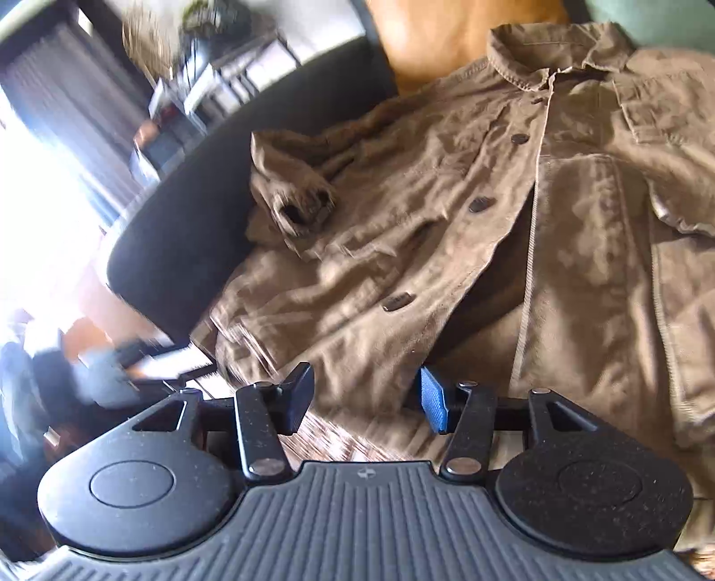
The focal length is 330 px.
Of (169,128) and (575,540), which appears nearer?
(575,540)

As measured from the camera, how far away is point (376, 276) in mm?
238

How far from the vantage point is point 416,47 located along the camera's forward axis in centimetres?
48.2

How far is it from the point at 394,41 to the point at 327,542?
697 mm

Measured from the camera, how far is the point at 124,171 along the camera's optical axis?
1311 millimetres

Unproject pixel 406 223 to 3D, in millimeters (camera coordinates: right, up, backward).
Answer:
(35, 56, -268)

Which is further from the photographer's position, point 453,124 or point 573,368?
point 453,124

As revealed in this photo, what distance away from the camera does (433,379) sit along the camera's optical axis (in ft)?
0.349

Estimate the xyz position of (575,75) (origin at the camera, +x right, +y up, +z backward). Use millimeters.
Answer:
(269, 275, -295)

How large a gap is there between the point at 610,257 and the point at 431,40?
530 mm

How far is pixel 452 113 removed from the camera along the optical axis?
0.393m

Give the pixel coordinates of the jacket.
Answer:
(447, 224)

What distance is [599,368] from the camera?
0.107 meters

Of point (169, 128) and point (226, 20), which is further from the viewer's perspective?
point (169, 128)

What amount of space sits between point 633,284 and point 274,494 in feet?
0.521

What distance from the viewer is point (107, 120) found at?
119.6 cm

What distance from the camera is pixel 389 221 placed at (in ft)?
0.950

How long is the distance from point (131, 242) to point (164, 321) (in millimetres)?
131

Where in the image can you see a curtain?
[83, 111]
